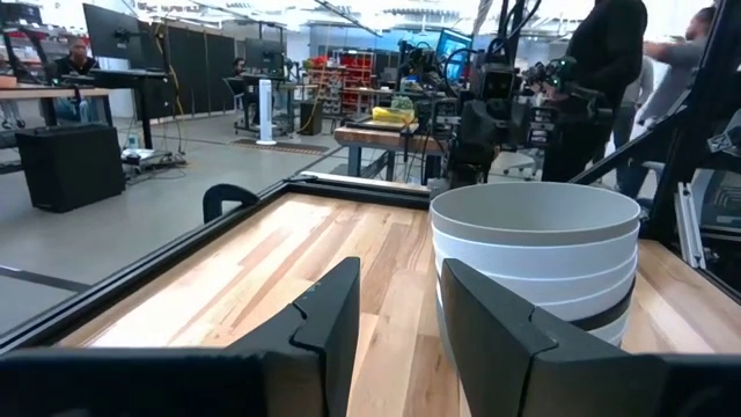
The distance separating the top white bowl at (x=503, y=213) from the fingertips is 11 in.
